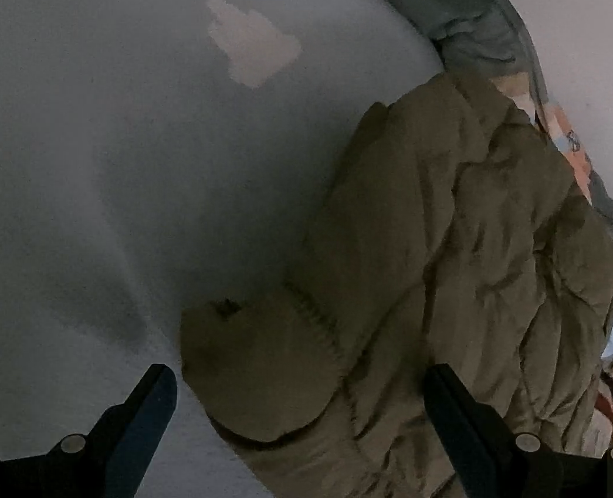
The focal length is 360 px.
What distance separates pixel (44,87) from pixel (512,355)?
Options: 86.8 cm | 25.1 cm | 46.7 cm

25.1 cm

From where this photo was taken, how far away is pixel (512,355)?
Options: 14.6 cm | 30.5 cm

14.6 cm

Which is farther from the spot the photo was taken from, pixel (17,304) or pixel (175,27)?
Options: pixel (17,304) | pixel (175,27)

pixel (175,27)

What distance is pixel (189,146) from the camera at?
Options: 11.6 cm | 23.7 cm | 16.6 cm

16.6 cm

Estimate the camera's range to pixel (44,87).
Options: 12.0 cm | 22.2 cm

12.0 cm

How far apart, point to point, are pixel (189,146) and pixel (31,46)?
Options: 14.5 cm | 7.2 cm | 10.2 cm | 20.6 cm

10.2 cm

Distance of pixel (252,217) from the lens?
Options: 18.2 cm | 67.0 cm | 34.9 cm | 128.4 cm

18.2 cm

